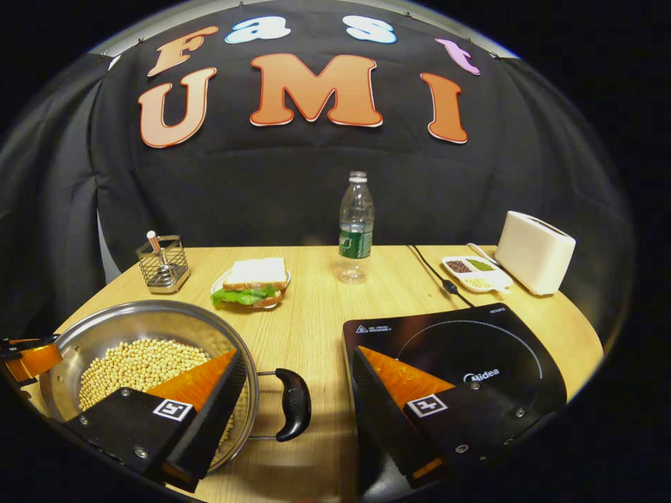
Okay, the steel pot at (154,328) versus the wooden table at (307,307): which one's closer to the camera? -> steel pot
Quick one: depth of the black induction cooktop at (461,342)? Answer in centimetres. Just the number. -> 21.5
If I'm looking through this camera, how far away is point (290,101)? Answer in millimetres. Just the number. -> 462
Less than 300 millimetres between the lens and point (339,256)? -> No.
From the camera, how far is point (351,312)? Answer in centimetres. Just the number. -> 35.3
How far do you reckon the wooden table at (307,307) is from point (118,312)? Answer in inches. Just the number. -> 11.8
